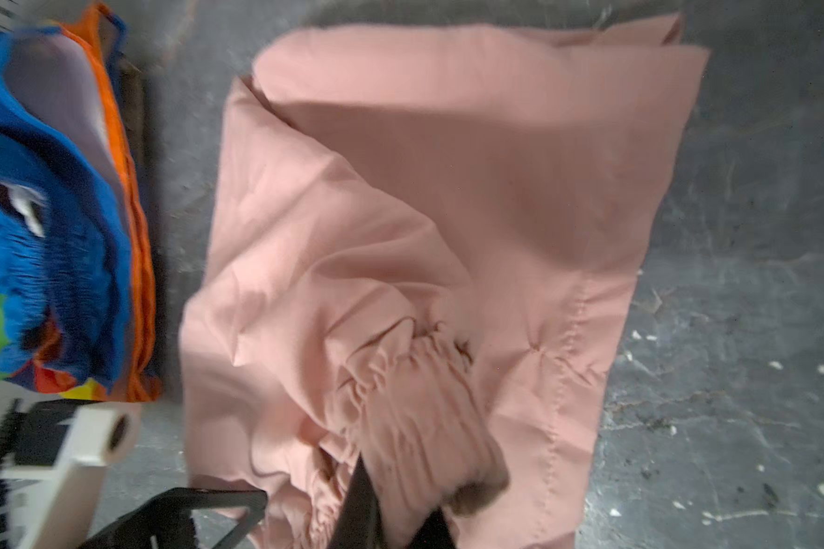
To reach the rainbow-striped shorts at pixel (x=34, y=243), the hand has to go left.
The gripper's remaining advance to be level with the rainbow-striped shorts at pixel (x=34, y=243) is 0.168 metres.
